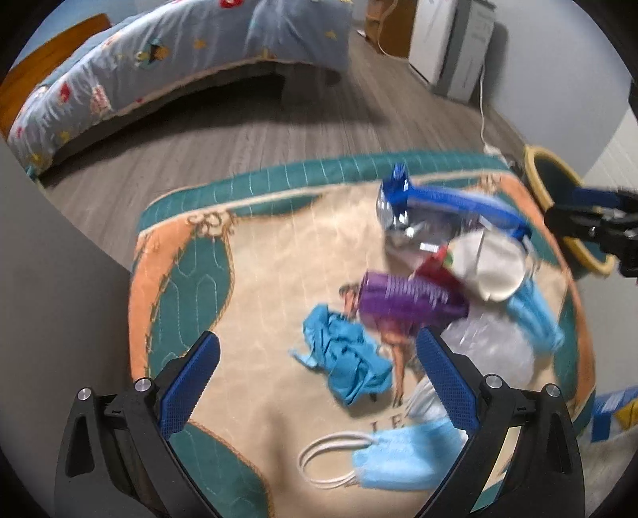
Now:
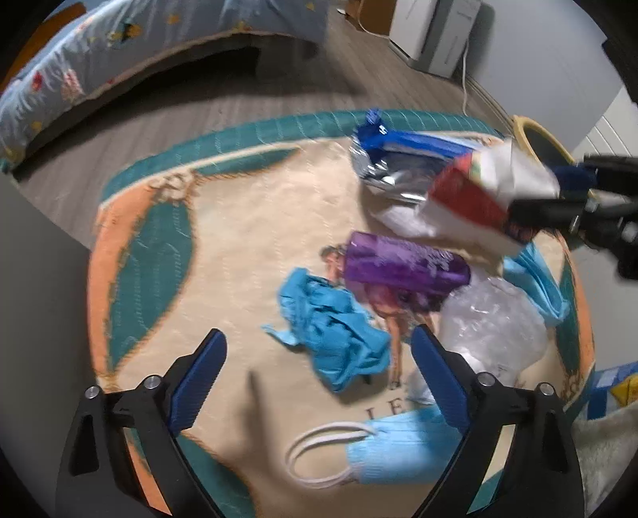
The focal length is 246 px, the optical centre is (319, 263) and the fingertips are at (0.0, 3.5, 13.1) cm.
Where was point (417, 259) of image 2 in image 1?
[420, 294]
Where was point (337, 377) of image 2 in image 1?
[347, 393]
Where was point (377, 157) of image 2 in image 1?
[400, 211]
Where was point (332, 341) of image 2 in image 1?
[344, 365]
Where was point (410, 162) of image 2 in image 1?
[429, 217]
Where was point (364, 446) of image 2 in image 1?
[366, 453]
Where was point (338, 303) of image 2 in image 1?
[351, 334]
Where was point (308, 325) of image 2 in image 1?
[325, 351]
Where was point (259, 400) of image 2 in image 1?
[281, 411]
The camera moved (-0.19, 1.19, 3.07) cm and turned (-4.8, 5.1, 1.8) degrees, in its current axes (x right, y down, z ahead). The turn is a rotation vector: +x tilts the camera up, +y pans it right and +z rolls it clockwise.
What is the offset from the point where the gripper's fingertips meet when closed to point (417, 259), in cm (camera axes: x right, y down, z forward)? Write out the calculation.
Match in image 1: (420, 294)
Lens distortion: too large to triangulate
Depth ≈ 14.5 cm
Right of the camera ≈ 6.1 cm
Down from the camera ≈ -0.2 cm
From the fingertips = (right, down, depth) - fingertips = (6.1, -0.2, 14.5) - (0.0, 3.5, 13.1) = (6.1, -3.7, 1.4) cm
Between the fingers? no
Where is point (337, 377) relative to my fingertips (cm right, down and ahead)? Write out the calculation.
Match in image 1: (347, 393)
Lens distortion: too large to triangulate
Depth ≈ 11.3 cm
Right of the camera ≈ 0.9 cm
Down from the camera ≈ 5.7 cm
From the fingertips = (right, down, depth) - fingertips = (0.9, 5.7, 11.3) - (0.0, 3.5, 13.1) = (0.9, 2.2, -1.8) cm
Between the fingers? maybe
